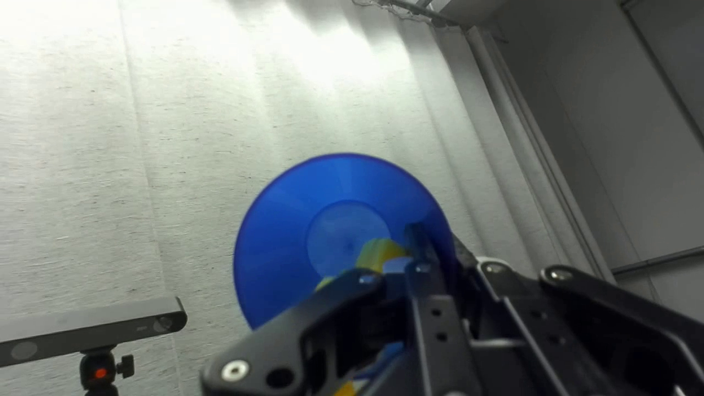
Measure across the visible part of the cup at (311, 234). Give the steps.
True size ≈ 8.4 cm
Edges: (233, 259), (432, 196)
Size in the image = sqrt((432 - 233)^2 + (259 - 196)^2) = 209 px
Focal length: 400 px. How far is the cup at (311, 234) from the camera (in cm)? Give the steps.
Depth = focal length * true size / size in the image = 400 * 8.4 / 209 = 16.1 cm
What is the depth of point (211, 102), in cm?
132.0
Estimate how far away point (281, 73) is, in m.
1.550
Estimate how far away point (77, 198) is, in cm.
102.3
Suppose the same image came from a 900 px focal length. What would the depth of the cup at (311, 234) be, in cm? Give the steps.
Depth = focal length * true size / size in the image = 900 * 8.4 / 209 = 36.2 cm
